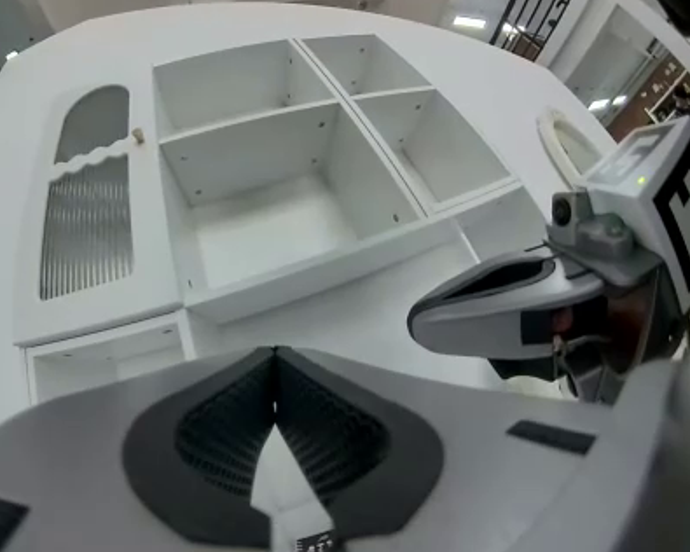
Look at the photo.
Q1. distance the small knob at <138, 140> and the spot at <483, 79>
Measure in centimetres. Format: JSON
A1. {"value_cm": 156.6}

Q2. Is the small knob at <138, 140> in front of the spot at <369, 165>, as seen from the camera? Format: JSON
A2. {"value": true}

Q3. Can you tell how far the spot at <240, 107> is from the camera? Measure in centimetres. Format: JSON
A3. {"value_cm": 67.7}

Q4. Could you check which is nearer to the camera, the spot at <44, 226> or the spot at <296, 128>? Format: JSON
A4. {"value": "spot at <44, 226>"}

